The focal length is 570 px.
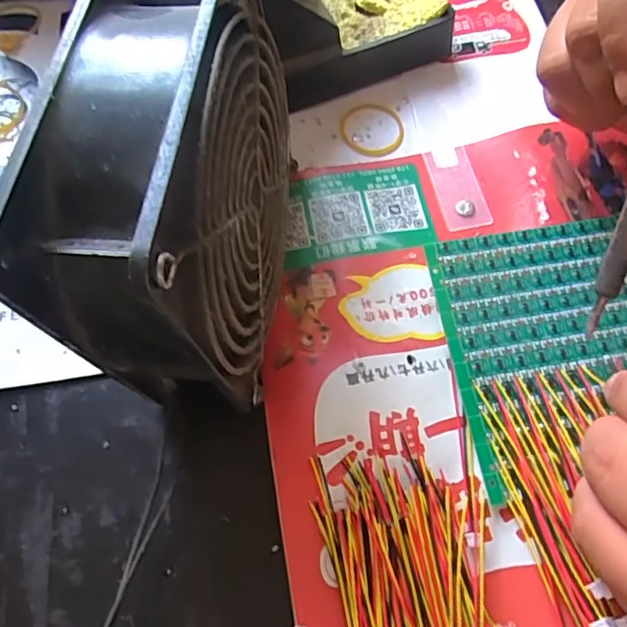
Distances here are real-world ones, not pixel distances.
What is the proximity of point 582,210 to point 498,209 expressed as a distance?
3.7 cm

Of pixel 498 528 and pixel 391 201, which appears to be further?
pixel 391 201

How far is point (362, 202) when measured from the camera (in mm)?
252

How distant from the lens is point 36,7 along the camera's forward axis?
31.0 cm

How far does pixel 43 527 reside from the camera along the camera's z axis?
0.211 metres

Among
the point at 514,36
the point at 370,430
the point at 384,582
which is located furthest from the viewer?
the point at 514,36

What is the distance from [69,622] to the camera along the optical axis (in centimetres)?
20.0

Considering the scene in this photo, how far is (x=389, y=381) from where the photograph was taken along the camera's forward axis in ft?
0.720

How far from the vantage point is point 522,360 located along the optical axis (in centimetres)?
21.9

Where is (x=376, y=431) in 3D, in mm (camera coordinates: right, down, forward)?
(23, 43, 212)

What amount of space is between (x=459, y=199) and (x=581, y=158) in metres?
0.059

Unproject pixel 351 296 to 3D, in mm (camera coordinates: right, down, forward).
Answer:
(16, -8, 235)

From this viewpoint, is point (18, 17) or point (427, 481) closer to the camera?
point (427, 481)

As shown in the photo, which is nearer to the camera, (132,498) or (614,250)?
(614,250)

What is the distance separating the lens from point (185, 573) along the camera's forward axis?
0.205m

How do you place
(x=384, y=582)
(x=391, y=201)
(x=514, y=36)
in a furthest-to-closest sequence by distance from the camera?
(x=514, y=36)
(x=391, y=201)
(x=384, y=582)

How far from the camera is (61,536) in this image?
210 mm

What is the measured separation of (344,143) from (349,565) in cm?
18.0

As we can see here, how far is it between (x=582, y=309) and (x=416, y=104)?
5.04 inches

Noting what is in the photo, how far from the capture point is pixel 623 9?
162 millimetres

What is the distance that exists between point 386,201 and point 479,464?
0.386 feet

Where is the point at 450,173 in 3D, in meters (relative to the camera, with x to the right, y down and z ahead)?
(0.064, -0.065, 0.257)

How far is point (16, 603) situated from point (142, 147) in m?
0.166
